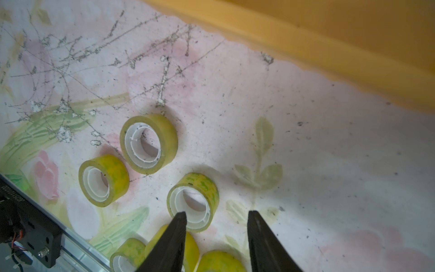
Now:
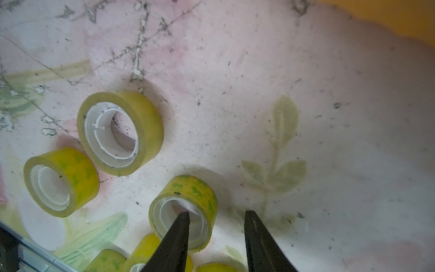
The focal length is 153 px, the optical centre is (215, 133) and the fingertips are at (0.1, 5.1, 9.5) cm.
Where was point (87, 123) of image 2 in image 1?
[126, 136]
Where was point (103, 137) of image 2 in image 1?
[136, 146]
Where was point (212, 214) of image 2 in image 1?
[214, 205]
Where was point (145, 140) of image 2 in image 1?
[165, 148]
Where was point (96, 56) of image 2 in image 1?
[133, 90]
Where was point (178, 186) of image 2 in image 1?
[191, 179]
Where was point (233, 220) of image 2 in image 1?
[230, 213]
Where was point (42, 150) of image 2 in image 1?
[89, 156]
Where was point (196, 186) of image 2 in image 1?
[204, 181]
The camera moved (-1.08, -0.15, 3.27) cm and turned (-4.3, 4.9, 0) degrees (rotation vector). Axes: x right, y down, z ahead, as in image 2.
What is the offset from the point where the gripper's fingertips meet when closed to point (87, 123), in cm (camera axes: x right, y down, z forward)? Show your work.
Same point in image 1: (126, 136)
Lens distortion: small
Corrected for the turn = (126, 136) rotated by (4.3, -4.9, 0) degrees = (107, 124)
Disparity in x = 107 - 87 = 20 px
Pixels from centre = 107 - 215 = -108 px
Depth = (focal length · move right - pixels from centre · move ahead) / disparity = (153 · (-1.08) - (-108) · 3.27) / 20 = (-165.24 - (-353.16)) / 20 = 187.92 / 20 = 9.4 cm
Right of the camera = (x - centre x) · depth / focal length = (87 - 215) · 9.4 / 153 = -7.9 cm
Down from the camera = (y - centre y) · depth / focal length = (123 - 133) · 9.4 / 153 = -0.6 cm
Offset = (right, down, depth) - fingertips = (-7.9, -0.6, 9.4) - (0.1, 5.1, 9.5) = (-8.0, -5.7, -0.1) cm
If I closed now, would that point be between the fingertips? no
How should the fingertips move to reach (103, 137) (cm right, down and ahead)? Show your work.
Same point in image 1: (136, 146)
Lens distortion: small
Corrected for the turn = (136, 146) rotated by (4.3, -4.9, 0) degrees = (119, 135)
Disparity in x = 119 - 103 = 16 px
Pixels from centre = 119 - 215 = -96 px
Depth = (focal length · move right - pixels from centre · move ahead) / disparity = (153 · (-1.08) - (-96) · 3.27) / 16 = (-165.24 - (-313.92)) / 16 = 148.68 / 16 = 9.3 cm
Right of the camera = (x - centre x) · depth / focal length = (103 - 215) · 9.3 / 153 = -6.8 cm
Down from the camera = (y - centre y) · depth / focal length = (137 - 133) · 9.3 / 153 = 0.2 cm
Offset = (right, down, depth) - fingertips = (-6.8, 0.2, 9.3) - (0.1, 5.1, 9.5) = (-6.9, -4.9, -0.2) cm
If I closed now, would that point be between the fingertips? no
